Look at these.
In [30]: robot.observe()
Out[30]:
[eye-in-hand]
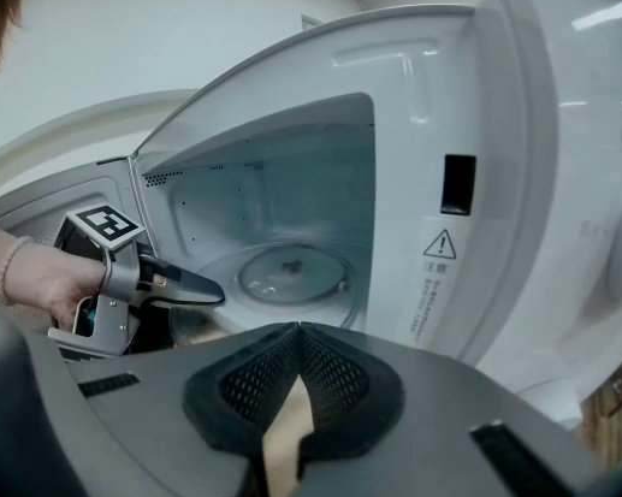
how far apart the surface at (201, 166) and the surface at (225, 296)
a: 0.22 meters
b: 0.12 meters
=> a: 0.22 meters
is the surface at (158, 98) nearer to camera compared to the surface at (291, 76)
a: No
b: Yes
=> a: No
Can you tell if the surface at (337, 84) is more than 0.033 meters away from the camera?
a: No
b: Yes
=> b: Yes
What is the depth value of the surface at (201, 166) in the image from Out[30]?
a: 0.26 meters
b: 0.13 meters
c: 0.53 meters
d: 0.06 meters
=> a: 0.26 meters
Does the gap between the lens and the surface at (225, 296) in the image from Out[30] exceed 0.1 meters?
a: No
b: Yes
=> b: Yes
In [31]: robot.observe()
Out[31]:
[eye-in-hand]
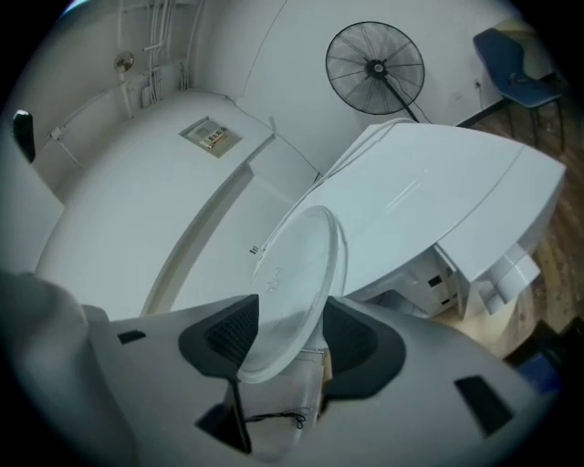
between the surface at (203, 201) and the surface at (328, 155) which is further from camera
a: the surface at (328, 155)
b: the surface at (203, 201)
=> a: the surface at (328, 155)
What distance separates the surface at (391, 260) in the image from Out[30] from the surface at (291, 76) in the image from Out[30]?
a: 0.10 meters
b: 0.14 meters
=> a: 0.10 meters
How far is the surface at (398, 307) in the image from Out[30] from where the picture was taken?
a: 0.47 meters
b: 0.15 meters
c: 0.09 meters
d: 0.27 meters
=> c: 0.09 meters
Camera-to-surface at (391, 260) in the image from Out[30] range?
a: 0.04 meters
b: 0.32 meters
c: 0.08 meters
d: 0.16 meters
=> c: 0.08 meters
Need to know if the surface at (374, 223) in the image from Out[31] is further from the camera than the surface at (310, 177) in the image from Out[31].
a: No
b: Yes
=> a: No
